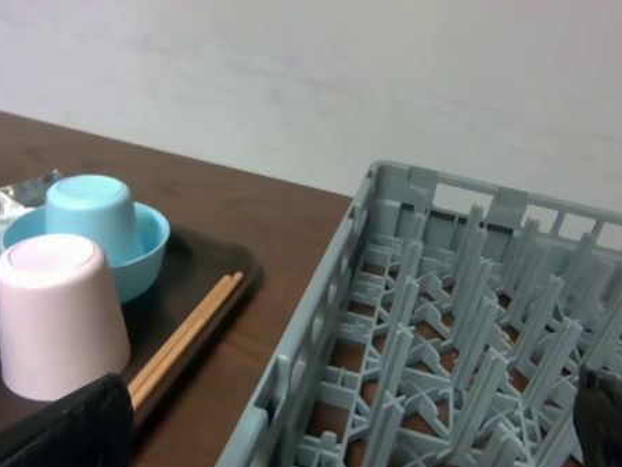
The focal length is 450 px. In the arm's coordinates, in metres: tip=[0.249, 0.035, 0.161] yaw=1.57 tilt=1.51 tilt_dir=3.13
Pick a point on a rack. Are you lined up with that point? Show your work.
Rack: pixel (486, 319)
Going straight down, the gripper lands: below the image
Offset right in the image ≈ 0.117 m
Offset up in the image ≈ 0.189 m
Image right, in the arm's axes = (cos(yaw), sin(yaw)) = (cos(1.57), sin(1.57)) = (0.001, 1.000)
Image up, in the arm's axes = (-sin(yaw), cos(yaw)) = (-1.000, 0.001)
Move = offset right · image right + offset up · image up = 0.117 · (0.001, 1.000) + 0.189 · (-1.000, 0.001) = (-0.189, 0.117) m
Goal = tip + move = (0.249, 0.035) + (-0.189, 0.117) = (0.060, 0.152) m
Distance to move = √((-0.189)² + 0.117²) = 0.222 m
Lined up (within 0.02 m)? 0.222 ≥ 0.02, so no
